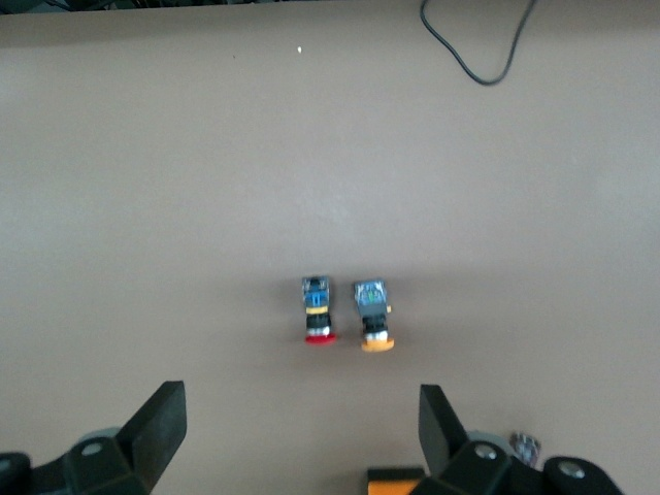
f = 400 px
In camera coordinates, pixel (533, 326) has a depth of 0.479 meters.
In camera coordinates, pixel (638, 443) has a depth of 0.480 meters.
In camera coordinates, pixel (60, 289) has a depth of 0.499 meters.
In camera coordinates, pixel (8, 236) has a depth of 0.499 meters.
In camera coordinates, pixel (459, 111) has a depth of 0.472 meters.
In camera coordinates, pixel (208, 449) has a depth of 0.500 meters.
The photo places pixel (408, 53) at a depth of 0.472 meters.
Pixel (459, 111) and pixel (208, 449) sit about 0.517 meters from each other.
